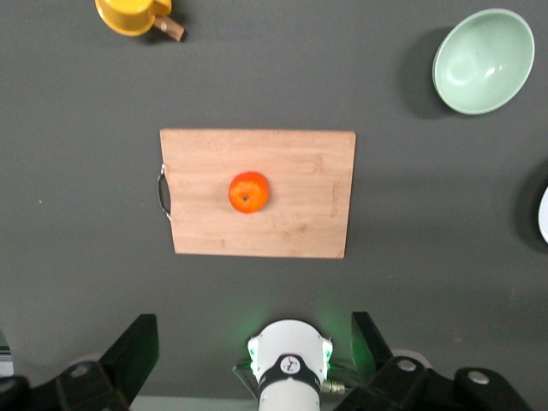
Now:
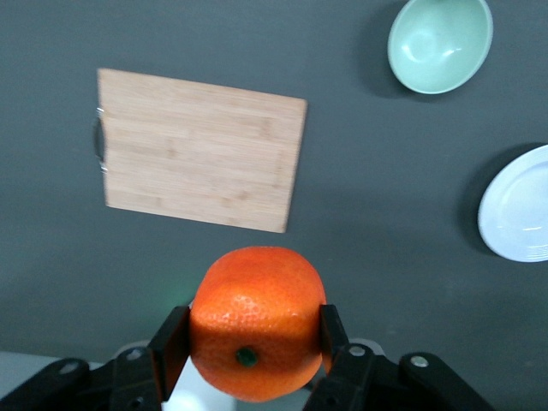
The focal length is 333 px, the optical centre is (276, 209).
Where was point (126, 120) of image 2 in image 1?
[188, 173]
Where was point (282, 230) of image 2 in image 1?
[342, 255]
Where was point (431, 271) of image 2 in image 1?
[493, 276]
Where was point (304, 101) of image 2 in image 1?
[353, 133]
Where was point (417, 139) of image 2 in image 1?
[466, 153]
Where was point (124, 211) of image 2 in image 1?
[191, 255]
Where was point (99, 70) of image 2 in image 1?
[161, 131]
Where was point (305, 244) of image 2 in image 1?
[365, 265]
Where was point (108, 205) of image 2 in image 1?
[176, 251]
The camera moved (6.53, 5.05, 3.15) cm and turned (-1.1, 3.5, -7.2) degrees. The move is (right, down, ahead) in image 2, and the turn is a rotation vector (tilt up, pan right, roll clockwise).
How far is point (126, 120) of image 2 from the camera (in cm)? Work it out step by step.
Match in image 1: (188, 173)
Lens distortion: small
With the camera's turn undone = (188, 173) rotated by (1.1, -3.5, 7.2) degrees = (171, 154)
Disparity in x = 171 - 126 = 45 px
Pixels from centre = 171 - 276 = -105 px
Depth = (focal length * move right - pixels from centre * move ahead) / disparity = (333 * 6.53 - (-105) * 3.15) / 45 = (2174.49 - (-330.75)) / 45 = 2505.24 / 45 = 55.7 cm
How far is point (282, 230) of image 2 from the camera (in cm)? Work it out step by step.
Match in image 1: (342, 255)
Lens distortion: small
With the camera's turn undone = (342, 255) rotated by (1.1, -3.5, 7.2) degrees = (315, 255)
Disparity in x = 315 - 282 = 33 px
Pixels from centre = 315 - 276 = 39 px
Depth = (focal length * move right - pixels from centre * move ahead) / disparity = (333 * 6.53 - 39 * 3.15) / 33 = (2174.49 - 122.85) / 33 = 2051.64 / 33 = 62.2 cm
